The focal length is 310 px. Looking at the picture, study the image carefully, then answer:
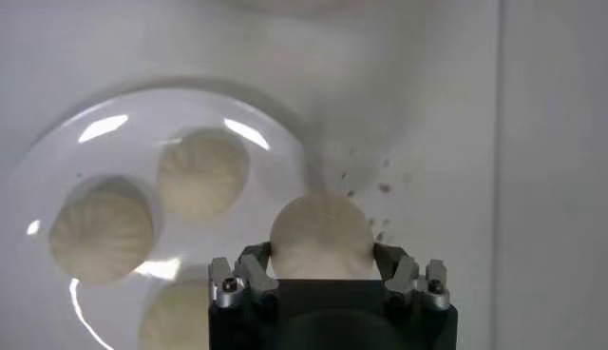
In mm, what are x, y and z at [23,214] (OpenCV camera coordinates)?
(-269, 36, 292)

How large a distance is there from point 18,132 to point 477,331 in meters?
0.582

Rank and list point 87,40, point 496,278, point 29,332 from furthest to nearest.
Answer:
point 496,278 > point 87,40 > point 29,332

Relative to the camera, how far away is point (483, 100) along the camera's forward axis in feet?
1.421

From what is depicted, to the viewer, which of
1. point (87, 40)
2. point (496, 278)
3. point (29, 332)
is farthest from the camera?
point (496, 278)

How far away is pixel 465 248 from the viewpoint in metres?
0.415

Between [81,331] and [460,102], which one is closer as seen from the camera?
[81,331]

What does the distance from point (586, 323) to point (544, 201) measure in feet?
0.582

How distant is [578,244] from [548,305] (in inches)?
3.69

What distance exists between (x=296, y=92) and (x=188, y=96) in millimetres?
124

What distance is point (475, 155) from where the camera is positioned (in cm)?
42.5

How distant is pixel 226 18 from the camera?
0.363m

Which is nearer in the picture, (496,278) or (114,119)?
(114,119)

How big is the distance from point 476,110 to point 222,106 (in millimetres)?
340

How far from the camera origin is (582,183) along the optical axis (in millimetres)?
428

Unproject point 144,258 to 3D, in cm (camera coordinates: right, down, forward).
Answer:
(-17.2, 8.6, 32.8)

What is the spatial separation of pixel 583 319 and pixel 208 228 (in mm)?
509

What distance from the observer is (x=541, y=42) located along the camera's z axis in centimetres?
41.0

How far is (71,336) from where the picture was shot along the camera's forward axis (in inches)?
11.90

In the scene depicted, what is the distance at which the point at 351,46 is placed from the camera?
396 mm

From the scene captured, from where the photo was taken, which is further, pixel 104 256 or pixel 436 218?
pixel 436 218

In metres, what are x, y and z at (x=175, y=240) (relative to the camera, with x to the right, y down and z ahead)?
(-0.143, 0.069, 0.336)

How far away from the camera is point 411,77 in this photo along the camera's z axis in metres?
0.413
